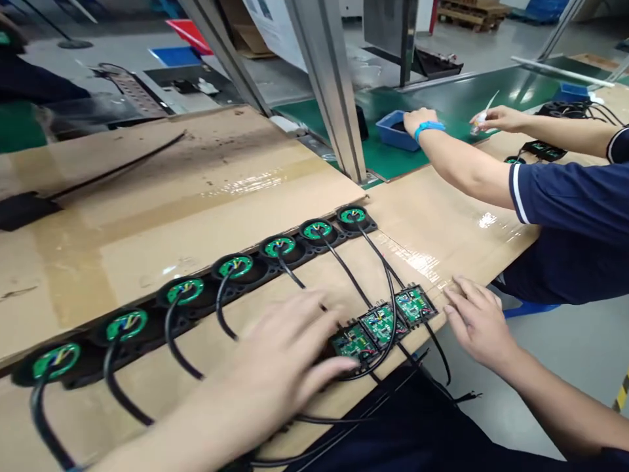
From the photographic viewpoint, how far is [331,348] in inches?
12.36

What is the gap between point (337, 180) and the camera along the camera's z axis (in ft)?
1.450

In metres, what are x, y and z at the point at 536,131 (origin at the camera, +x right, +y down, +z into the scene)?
(0.508, -0.351, 0.331)

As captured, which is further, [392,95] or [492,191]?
[392,95]

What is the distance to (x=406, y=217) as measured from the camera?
394 millimetres

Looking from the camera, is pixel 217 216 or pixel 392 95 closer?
pixel 217 216

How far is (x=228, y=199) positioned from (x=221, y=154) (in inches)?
6.87

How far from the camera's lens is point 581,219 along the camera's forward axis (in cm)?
15.4

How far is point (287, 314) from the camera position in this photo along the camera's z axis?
23.6 centimetres

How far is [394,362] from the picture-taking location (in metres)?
0.275

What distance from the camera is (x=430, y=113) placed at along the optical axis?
1.279 feet

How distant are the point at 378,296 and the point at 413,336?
0.095 meters

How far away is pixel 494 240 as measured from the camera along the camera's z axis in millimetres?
312

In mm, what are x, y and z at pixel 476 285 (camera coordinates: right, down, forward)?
(239, 107, 256)

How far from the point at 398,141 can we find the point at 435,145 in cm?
21.0

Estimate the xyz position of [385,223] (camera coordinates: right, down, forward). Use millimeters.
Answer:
(133, -34, 401)

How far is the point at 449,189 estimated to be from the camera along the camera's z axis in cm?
40.4

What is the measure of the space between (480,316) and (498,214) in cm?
30.0

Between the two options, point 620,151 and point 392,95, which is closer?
point 620,151

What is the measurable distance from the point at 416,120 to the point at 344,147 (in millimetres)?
190

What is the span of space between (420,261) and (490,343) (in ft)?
0.618
